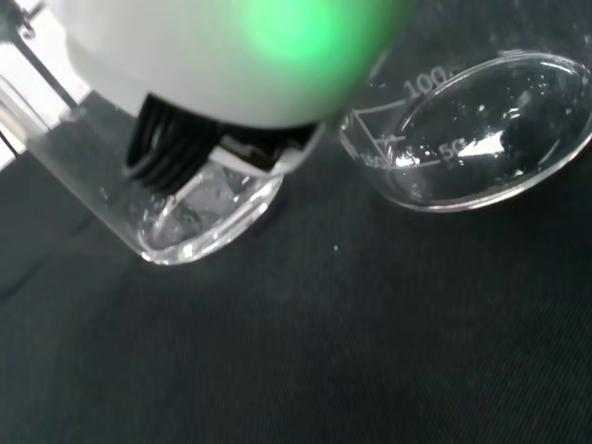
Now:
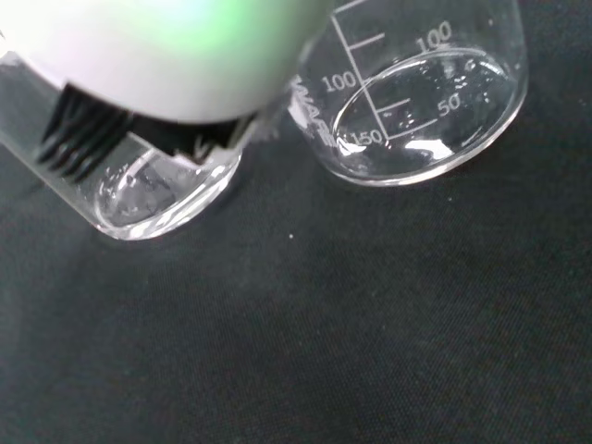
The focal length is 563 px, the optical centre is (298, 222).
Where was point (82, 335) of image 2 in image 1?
[118, 358]
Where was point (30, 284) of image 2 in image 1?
[69, 313]
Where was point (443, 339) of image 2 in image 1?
[510, 340]
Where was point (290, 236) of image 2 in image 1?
[335, 248]
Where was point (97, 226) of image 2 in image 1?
[140, 252]
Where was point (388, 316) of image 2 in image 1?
[446, 320]
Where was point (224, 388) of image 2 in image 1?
[264, 404]
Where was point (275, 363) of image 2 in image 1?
[320, 374]
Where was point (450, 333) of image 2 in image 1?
[517, 333]
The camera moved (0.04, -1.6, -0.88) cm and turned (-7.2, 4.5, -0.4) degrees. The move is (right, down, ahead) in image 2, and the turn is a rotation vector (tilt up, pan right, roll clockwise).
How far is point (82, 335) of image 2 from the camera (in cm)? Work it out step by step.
Same point in image 1: (118, 358)
Lens distortion: small
Corrected for the turn = (118, 358) rotated by (7.2, -4.5, 0.4) degrees = (72, 286)
Disparity in y = 286 - 335 = -49 px
Pixels from centre = 286 - 222 = 64 px
Depth = (focal length * move down - pixels from centre * move ahead) / disparity = (563 * (-1.6) - 64 * (-0.88)) / (-49) = (-900.8 - (-56.32)) / (-49) = -844.48 / (-49) = 17.2 cm
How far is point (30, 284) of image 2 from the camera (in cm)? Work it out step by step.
Same point in image 1: (69, 313)
Lens distortion: small
Corrected for the turn = (69, 313) rotated by (7.2, -4.5, 0.4) degrees = (18, 242)
Disparity in y = 242 - 284 = -42 px
Pixels from centre = 242 - 222 = 20 px
Depth = (focal length * move down - pixels from centre * move ahead) / disparity = (563 * (-1.6) - 20 * (-0.88)) / (-42) = (-900.8 - (-17.6)) / (-42) = -883.2 / (-42) = 21.0 cm
